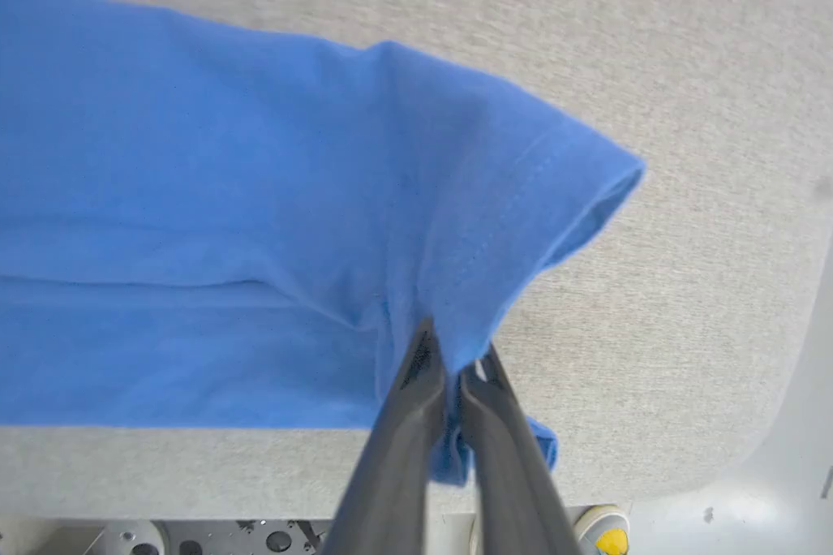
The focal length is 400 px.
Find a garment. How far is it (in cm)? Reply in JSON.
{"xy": [161, 202], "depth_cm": 13.2}
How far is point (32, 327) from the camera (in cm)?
13.1
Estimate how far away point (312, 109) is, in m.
0.13
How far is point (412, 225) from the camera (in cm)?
13.3
